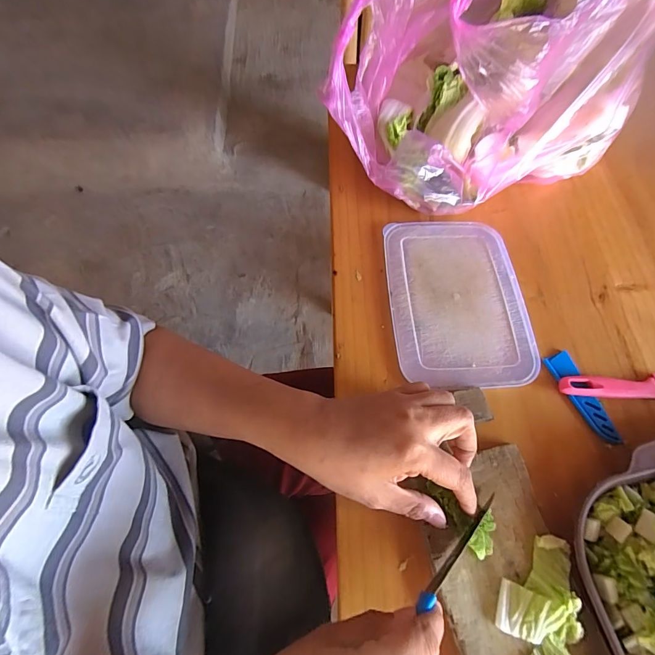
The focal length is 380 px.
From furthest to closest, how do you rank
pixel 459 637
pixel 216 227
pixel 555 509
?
pixel 216 227 → pixel 555 509 → pixel 459 637

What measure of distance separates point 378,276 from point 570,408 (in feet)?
0.723

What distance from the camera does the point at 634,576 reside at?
0.834 feet

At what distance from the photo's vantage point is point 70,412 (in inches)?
10.84

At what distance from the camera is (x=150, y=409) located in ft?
1.144

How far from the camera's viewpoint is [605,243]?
41.7 centimetres

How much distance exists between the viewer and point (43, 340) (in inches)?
10.61

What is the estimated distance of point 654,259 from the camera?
1.338 feet

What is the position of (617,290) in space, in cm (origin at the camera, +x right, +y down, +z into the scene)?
(31.5, -4.1, 38.8)

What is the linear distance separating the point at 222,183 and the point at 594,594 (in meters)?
1.537

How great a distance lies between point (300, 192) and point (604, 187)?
3.766 ft

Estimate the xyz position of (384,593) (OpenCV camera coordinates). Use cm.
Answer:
(4.1, 18.6, 27.7)

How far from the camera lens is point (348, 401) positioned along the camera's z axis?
29.3 centimetres

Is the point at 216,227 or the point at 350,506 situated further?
the point at 216,227

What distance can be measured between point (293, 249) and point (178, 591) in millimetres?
1145

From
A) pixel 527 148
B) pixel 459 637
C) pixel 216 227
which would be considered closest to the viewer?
pixel 459 637

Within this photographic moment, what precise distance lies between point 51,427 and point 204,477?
178mm

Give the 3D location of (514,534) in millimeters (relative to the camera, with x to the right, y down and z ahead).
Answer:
(140, 153, 282)

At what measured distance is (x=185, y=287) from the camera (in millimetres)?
1285

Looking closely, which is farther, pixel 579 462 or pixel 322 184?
pixel 322 184

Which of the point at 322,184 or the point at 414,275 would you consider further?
the point at 322,184

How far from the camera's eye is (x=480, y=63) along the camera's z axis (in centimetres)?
31.1

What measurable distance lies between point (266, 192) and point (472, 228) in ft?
3.914
